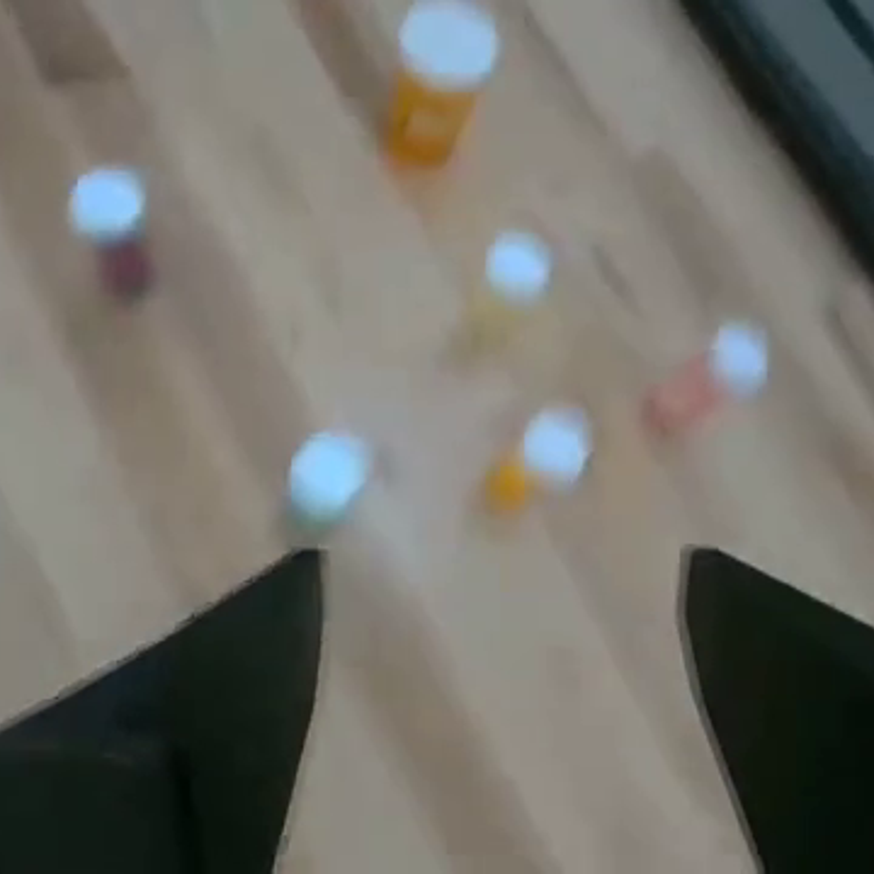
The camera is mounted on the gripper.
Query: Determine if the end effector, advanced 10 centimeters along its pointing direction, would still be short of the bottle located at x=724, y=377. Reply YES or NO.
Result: YES.
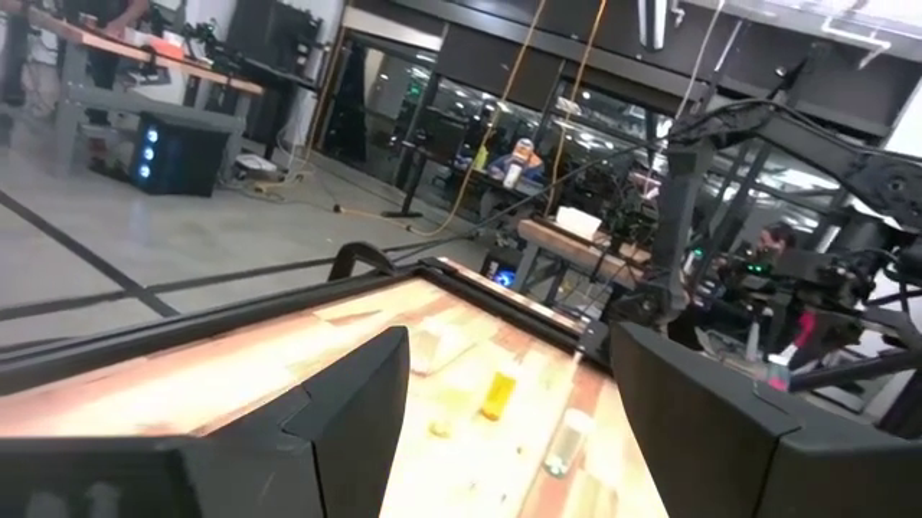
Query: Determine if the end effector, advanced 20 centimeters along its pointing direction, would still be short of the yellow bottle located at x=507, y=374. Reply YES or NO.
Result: YES.
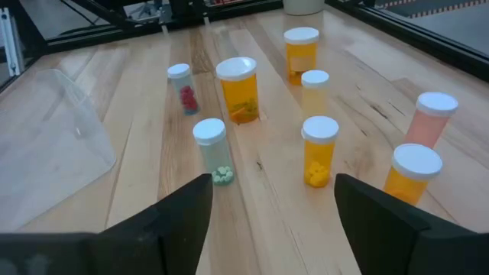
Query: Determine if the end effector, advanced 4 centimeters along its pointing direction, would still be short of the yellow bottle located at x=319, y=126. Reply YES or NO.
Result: YES.
